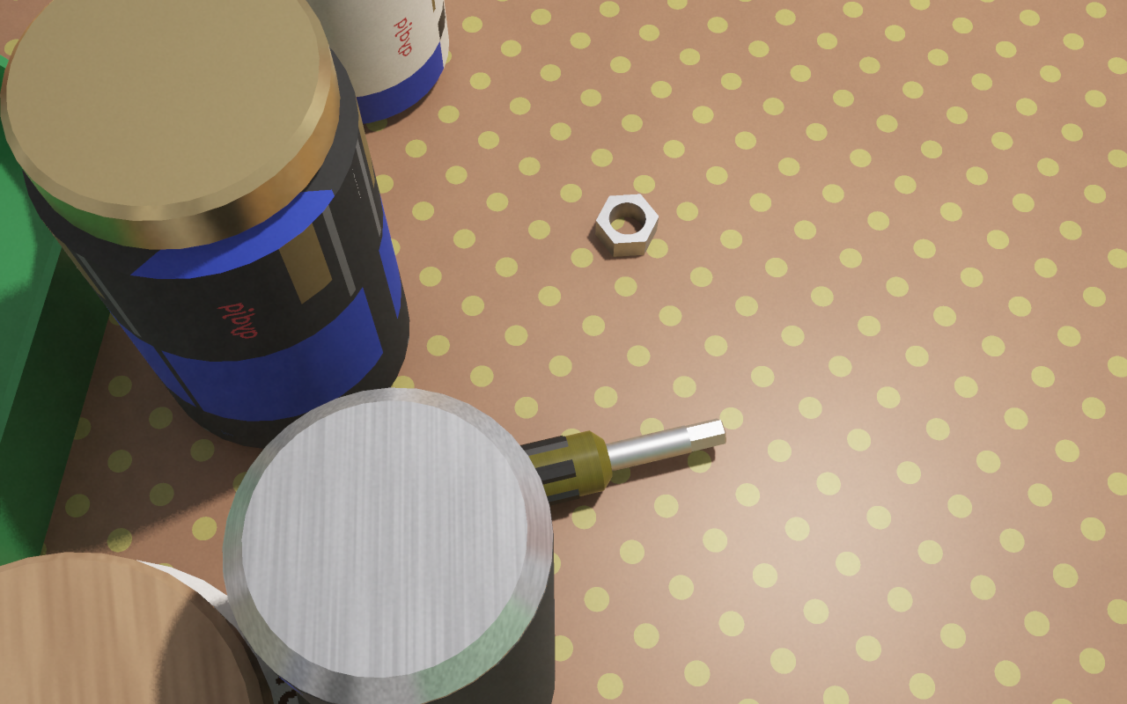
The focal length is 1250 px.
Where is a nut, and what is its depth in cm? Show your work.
Position in the image: (631, 210)
Endpoints: (596, 225), (657, 225)
Span in the image = 657 − 596 = 61 px
True span ≈ 1.8 cm
Distance from the camera = focal length × true span / span in the image = 1250 × 1.8 / 61 = 36.9 cm
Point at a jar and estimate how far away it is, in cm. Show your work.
Position in the image: (214, 199)
Endpoints: (74, 264), (362, 125)
Span in the image = √((362 − 74)² + (264 − 125)²) = 320 px
True span ≈ 6.5 cm
Distance from the camera = focal length × true span / span in the image = 1250 × 6.5 / 320 = 25.4 cm
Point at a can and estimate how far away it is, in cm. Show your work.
Position in the image: (396, 556)
Endpoints: (223, 546), (553, 546)
Span in the image = 553 − 223 = 330 px
True span ≈ 5.2 cm
Distance from the camera = focal length × true span / span in the image = 1250 × 5.2 / 330 = 19.7 cm
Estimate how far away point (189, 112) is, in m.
0.240
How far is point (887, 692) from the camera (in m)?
0.318
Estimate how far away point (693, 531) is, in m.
0.335
